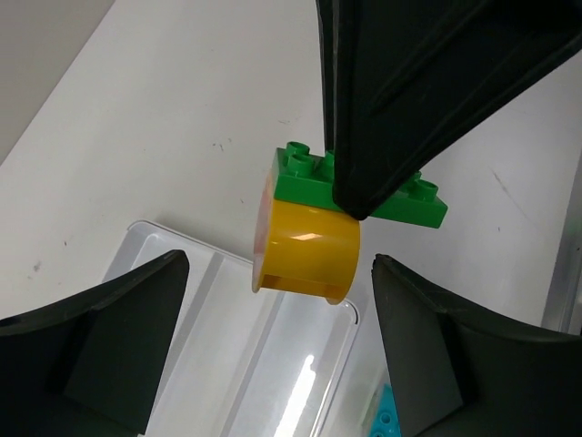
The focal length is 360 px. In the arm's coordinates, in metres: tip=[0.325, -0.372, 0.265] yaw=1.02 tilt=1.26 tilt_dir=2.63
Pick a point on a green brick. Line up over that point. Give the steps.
Green brick: at (302, 175)
Spot straight below the gripper: (276, 261)
Gap right in the image ≈ 0.015 m
Gap up in the image ≈ 0.022 m
Image right, in the arm's axes = (cos(yaw), sin(yaw)) = (cos(1.02), sin(1.02)) = (0.523, 0.852)
Image up, in the arm's axes = (-sin(yaw), cos(yaw)) = (-0.852, 0.523)
Move = gap right × image right + gap up × image up = 0.015 × (0.523, 0.852) + 0.022 × (-0.852, 0.523) = (-0.011, 0.024) m
Goal = tip + move = (0.325, -0.372) + (-0.011, 0.024) = (0.314, -0.348) m
Length of the move = √((-0.011)² + 0.024²) = 0.026 m
Lined up before the move (within 0.02 m)? 0.026 ≥ 0.02, so no
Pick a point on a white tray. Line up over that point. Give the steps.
White tray: at (255, 363)
Spot straight below the gripper: (276, 261)
Gap right in the image ≈ -0.064 m
Gap up in the image ≈ -0.041 m
Image right, in the arm's axes = (cos(yaw), sin(yaw)) = (cos(1.02), sin(1.02)) = (0.523, 0.852)
Image up, in the arm's axes = (-sin(yaw), cos(yaw)) = (-0.852, 0.523)
Move = gap right × image right + gap up × image up = -0.064 × (0.523, 0.852) + (-0.041) × (-0.852, 0.523) = (0.001, -0.076) m
Goal = tip + move = (0.325, -0.372) + (0.001, -0.076) = (0.326, -0.448) m
Length of the move = √(0.001² + (-0.076)²) = 0.076 m
Lined up before the move (within 0.02 m)? 0.076 ≥ 0.02, so no
